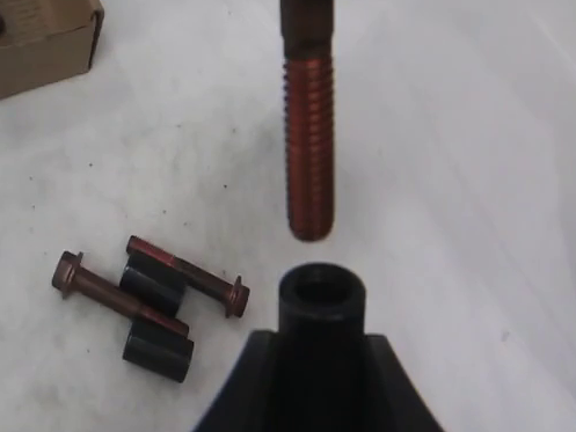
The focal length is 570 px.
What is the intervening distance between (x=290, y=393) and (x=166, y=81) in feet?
0.896

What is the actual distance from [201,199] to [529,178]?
0.873 feet

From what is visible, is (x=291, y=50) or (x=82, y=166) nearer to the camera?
(x=291, y=50)

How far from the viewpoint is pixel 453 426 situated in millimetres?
311

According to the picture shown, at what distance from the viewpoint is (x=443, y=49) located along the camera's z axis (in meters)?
0.463

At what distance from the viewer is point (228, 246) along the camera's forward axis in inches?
12.02

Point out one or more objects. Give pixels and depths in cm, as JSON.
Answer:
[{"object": "copper bolt", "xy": [305, 138], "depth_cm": 10.0}, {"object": "black sleeve", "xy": [320, 335], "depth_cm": 9.5}]

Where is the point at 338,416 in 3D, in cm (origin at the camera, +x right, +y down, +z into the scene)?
(0.9, 3.6, 10.2)

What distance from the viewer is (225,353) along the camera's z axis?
0.920 feet

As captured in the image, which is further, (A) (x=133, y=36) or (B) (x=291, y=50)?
(A) (x=133, y=36)

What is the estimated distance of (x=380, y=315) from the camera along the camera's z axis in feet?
1.064

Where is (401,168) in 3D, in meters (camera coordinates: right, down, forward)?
(0.078, -0.033, 0.387)

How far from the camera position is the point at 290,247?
1.061ft

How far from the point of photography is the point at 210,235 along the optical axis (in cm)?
30.4

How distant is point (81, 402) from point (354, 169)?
0.209 meters

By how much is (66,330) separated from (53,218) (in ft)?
0.177

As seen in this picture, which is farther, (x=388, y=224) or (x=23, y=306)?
(x=388, y=224)

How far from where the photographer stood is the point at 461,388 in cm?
32.5
